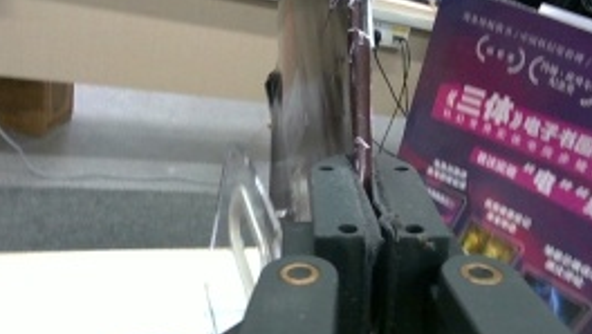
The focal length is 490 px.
Pixel (34, 39) or the purple back cover at (572, 196), which one's closer? Answer: The purple back cover at (572, 196)
How much distance separates the camera from pixel (32, 88) in feet? Answer: 5.6 feet
Compare the depth of pixel (77, 30) and pixel (68, 133). Which is farther? Answer: Pixel (68, 133)
Would pixel (77, 276) be farther from the viewpoint than pixel (178, 149)? Answer: No
What's the depth to pixel (196, 270) in feet? Answer: 1.4 feet
